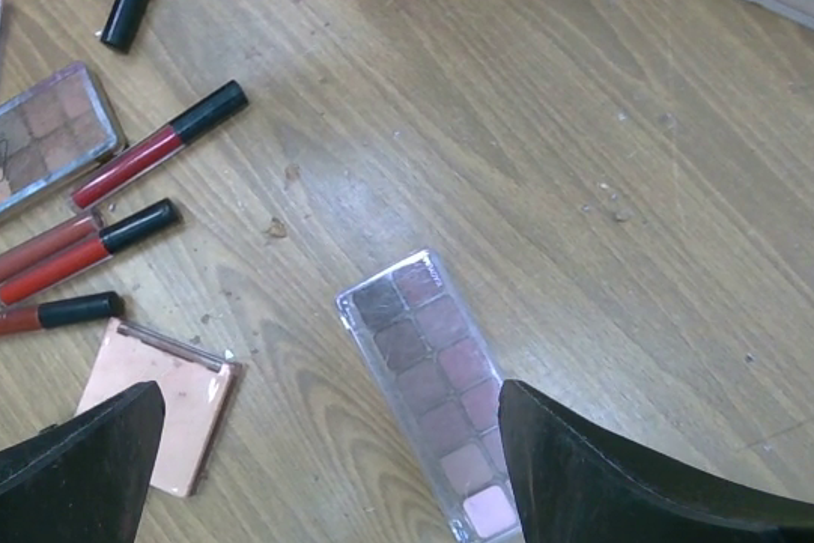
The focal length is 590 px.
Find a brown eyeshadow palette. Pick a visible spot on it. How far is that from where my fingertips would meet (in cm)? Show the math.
Where the fingertips would meet: pixel (327, 395), depth ≈ 14.9 cm
Brown eyeshadow palette: pixel (423, 345), depth ≈ 26.8 cm
Ahead = object depth - fingertip depth = 26.8 - 14.9 = 11.9 cm
Right of the fingertips ≈ 3.9 cm
Down from the fingertips ≈ -0.7 cm
Distance = √(ahead² + right² + down²) = √(11.9² + 3.9² + (-0.7)²) = 12.5 cm
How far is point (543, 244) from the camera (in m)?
0.269
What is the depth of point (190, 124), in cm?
28.5
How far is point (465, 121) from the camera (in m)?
0.278
